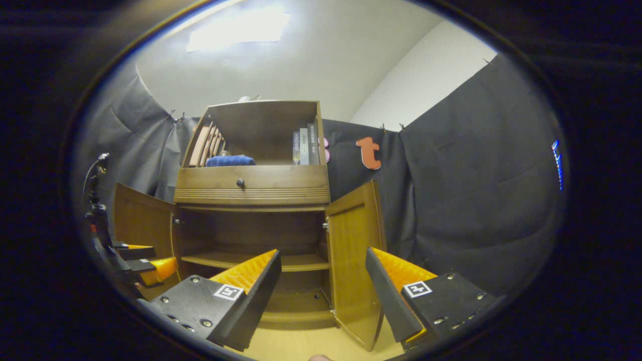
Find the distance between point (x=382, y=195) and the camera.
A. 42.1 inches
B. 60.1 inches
A.
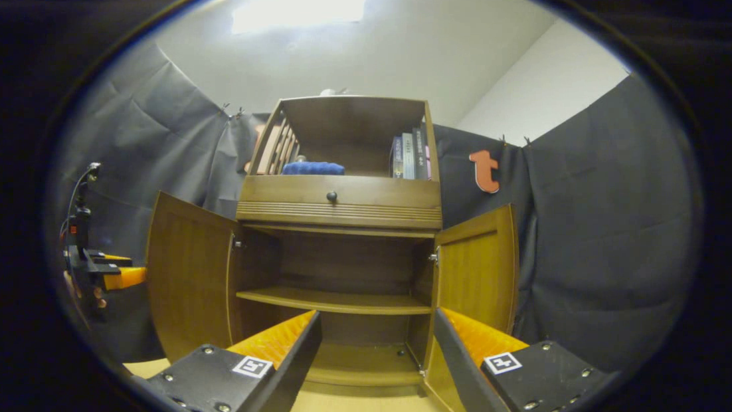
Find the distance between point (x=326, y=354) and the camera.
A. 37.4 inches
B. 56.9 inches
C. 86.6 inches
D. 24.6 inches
D.
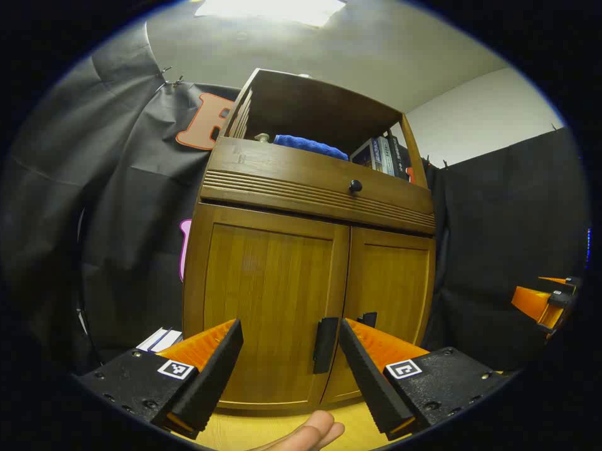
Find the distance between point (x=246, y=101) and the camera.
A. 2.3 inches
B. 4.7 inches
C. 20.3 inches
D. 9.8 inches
C.
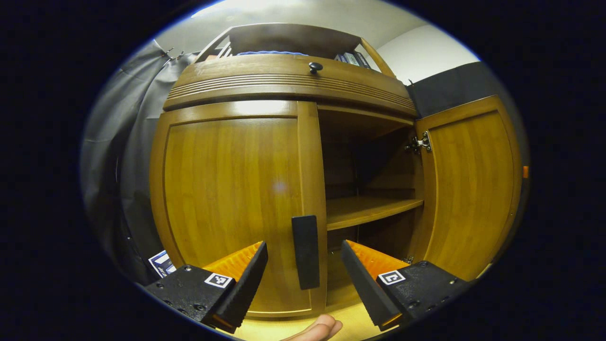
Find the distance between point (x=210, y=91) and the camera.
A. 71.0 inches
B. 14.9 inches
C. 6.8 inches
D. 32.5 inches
C.
